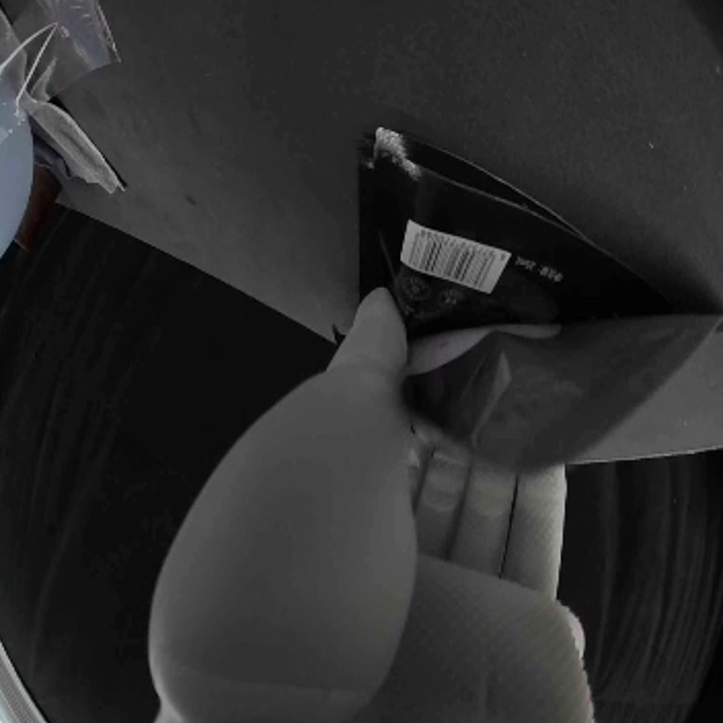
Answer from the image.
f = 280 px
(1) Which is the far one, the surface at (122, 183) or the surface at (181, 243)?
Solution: surface at (181, 243)
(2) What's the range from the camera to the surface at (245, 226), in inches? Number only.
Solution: 7.7
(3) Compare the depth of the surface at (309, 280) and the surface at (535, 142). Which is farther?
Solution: surface at (309, 280)
